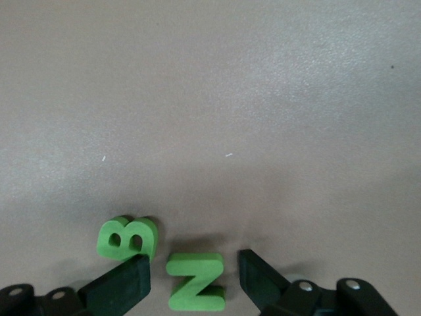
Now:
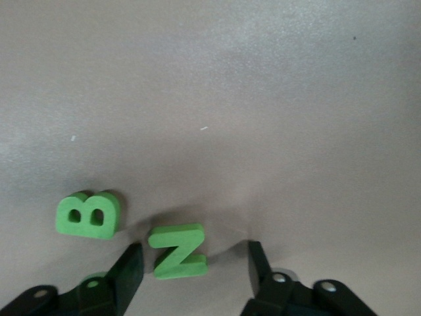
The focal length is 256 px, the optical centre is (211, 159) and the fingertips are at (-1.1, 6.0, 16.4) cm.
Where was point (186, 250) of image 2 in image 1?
[204, 281]
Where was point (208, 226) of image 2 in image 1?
[229, 257]
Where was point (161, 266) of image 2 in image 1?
[176, 296]
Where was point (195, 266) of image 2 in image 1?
[212, 300]
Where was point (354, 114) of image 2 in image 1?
[394, 147]
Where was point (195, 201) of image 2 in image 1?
[216, 229]
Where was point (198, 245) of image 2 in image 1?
[216, 277]
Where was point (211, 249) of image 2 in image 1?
[231, 283]
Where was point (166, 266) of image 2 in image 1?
[181, 297]
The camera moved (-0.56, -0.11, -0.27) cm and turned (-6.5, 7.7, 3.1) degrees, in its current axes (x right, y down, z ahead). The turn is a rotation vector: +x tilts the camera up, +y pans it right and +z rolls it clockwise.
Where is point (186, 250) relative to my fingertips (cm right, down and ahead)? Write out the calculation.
In image 1: (204, 281)
Lens distortion: small
Corrected for the turn = (204, 281) rotated by (6.5, -7.7, -3.1) degrees = (176, 249)
Parallax in x = 176 - 186 = -10 px
Pixels from centre = 176 - 211 = -35 px
Depth = (focal length * move right - pixels from centre * move ahead) / parallax = (256 * (-0.56) - (-35) * (-0.27)) / (-10) = (-143.36 - 9.45) / (-10) = -152.81 / (-10) = 15.3 cm
Right of the camera = (x - centre x) * depth / focal length = (186 - 211) * 15.3 / 256 = -1.5 cm
Down from the camera = (y - centre y) * depth / focal length = (250 - 159) * 15.3 / 256 = 5.4 cm
Offset = (right, down, depth) - fingertips = (-1.5, 5.4, 15.3) - (-1.1, 6.0, 16.4) = (-0.4, -0.6, -1.1) cm
Is that point where the fingertips would close? yes
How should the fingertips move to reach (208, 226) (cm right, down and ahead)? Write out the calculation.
In image 1: (229, 257)
Lens distortion: small
Corrected for the turn = (229, 257) rotated by (6.5, -7.7, -3.1) degrees = (199, 225)
Parallax in x = 199 - 208 = -9 px, too small to triangulate
Estimated depth: about 15.1 cm
Right of the camera = (x - centre x) * depth / focal length = (208 - 211) * 15.1 / 256 = -0.2 cm
Down from the camera = (y - centre y) * depth / focal length = (226 - 159) * 15.1 / 256 = 4.0 cm
Offset = (right, down, depth) - fingertips = (-0.2, 4.0, 15.1) - (-1.1, 6.0, 16.4) = (0.9, -2.0, -1.3) cm
Is that point where the fingertips would close? no
